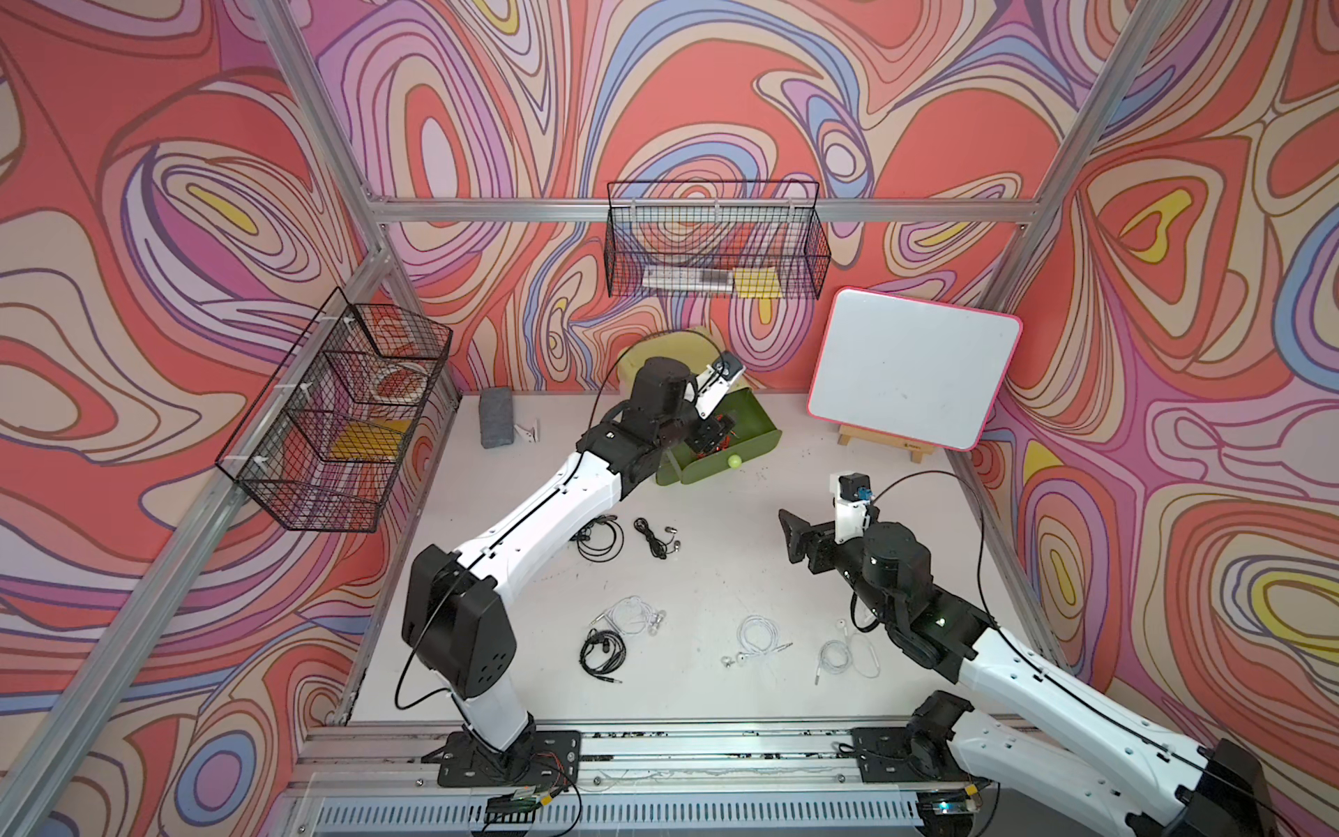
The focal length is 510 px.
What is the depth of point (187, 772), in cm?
58.8
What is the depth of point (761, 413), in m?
0.934
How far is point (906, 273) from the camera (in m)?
1.031
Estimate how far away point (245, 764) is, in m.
0.664
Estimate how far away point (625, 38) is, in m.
0.744
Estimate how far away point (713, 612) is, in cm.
89.5
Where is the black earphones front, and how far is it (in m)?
(603, 651), 0.844 m
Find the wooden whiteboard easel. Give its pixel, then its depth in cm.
(916, 449), 106.8 cm
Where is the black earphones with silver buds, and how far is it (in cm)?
(660, 549), 95.3 cm
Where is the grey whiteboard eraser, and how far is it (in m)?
(495, 404), 1.166 m
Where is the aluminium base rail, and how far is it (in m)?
(636, 778), 0.740 m
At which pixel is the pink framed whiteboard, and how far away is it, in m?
(920, 375), 1.010 m
